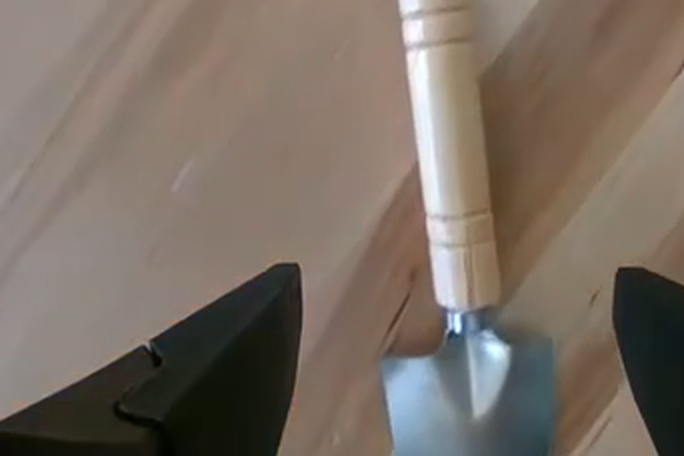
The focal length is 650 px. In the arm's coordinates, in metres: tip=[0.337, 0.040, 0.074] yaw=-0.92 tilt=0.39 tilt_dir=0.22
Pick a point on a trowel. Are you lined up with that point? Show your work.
Trowel: at (453, 225)
Spot straight below the gripper: (394, 261)
Error right in the picture ≈ 0.012 m
Error up in the picture ≈ 0.011 m
Picture right, in the arm's axes = (cos(yaw), sin(yaw)) = (cos(-0.92), sin(-0.92)) = (0.606, -0.796)
Picture up, in the arm's axes = (-sin(yaw), cos(yaw)) = (0.796, 0.606)
Move = error right * picture right + error up * picture up = 0.012 * (0.606, -0.796) + 0.011 * (0.796, 0.606) = (0.016, -0.003) m
Target = tip + move = (0.337, 0.040) + (0.016, -0.003) = (0.353, 0.037) m
Length of the move = sqrt(0.016^2 + (-0.003)^2) = 0.016 m
Lined up (within 0.02 m)? 0.016 < 0.02, so yes
